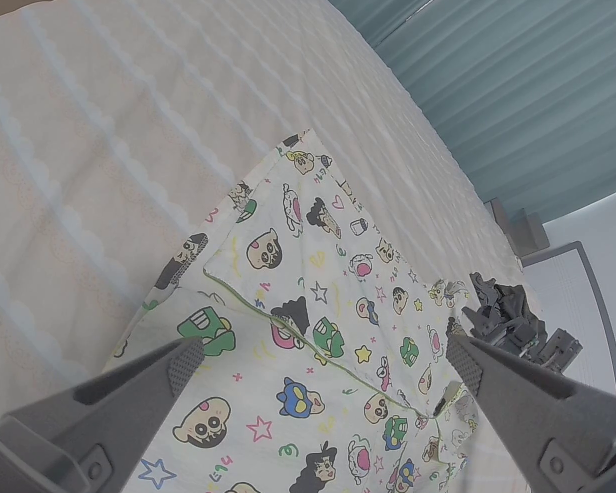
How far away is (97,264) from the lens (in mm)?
174

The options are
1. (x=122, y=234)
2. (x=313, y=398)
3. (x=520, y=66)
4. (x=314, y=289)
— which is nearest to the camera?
(x=122, y=234)

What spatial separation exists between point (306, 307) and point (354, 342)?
8.6 centimetres

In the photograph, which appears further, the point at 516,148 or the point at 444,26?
the point at 516,148

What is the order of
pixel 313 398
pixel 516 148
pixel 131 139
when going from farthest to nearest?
pixel 516 148 > pixel 313 398 > pixel 131 139

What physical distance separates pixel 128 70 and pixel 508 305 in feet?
3.448

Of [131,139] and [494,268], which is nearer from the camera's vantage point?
[131,139]

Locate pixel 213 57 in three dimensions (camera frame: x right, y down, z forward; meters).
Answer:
(-0.148, -0.278, 0.316)

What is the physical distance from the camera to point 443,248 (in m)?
0.617

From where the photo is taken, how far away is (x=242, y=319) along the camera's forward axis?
22.9 centimetres

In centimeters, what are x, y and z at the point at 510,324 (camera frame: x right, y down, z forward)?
(56.1, 23.6, 59.7)

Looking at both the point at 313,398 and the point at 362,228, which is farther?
the point at 362,228

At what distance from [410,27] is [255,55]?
1.123m

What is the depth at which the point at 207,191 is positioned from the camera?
0.257 m

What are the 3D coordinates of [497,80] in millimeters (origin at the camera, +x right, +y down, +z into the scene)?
(990, -842, 970)

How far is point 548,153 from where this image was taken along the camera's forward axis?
111.6 cm

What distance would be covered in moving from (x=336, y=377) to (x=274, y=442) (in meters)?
0.099

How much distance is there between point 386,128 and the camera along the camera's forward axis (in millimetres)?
629

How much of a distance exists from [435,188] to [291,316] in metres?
0.678

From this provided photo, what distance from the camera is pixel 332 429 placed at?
25.5cm

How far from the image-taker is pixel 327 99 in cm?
48.1

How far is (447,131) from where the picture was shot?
1.295 m

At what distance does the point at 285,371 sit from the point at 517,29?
161.9cm
